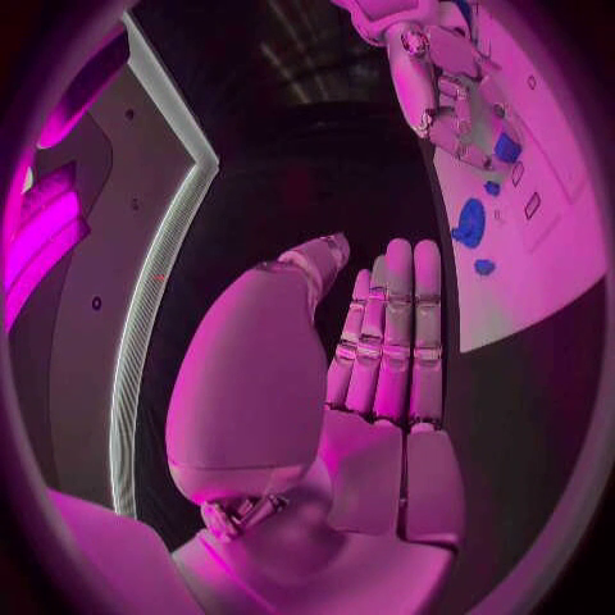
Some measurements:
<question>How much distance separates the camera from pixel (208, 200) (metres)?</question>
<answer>Approximately 1.088 metres</answer>
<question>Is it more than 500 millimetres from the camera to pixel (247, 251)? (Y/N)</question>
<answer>Y</answer>
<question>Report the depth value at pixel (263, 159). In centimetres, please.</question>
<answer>Approximately 100.8 centimetres</answer>
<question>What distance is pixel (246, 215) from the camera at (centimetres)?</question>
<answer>Approximately 87.5 centimetres</answer>
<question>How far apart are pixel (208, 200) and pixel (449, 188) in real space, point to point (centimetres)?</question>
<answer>Approximately 142.2 centimetres</answer>
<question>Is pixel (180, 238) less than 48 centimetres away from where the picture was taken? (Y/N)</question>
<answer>N</answer>
